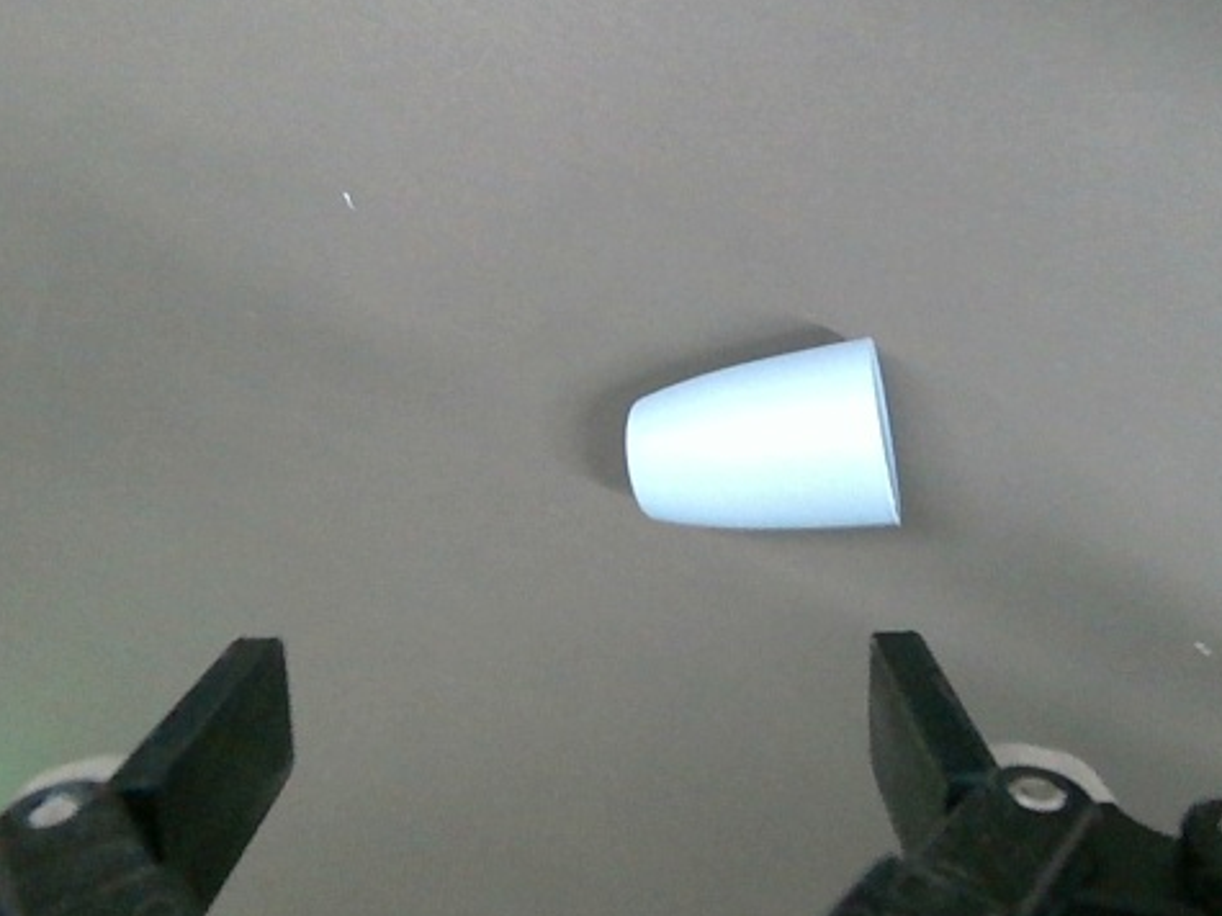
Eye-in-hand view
Set the gripper width for the cup at (773,441): how wide is it? Give it in centimetres. Number only.
Answer: 6.9
how long is the thing, the cup at (773,441)
Give it in centimetres. Number only.
Answer: 10.7
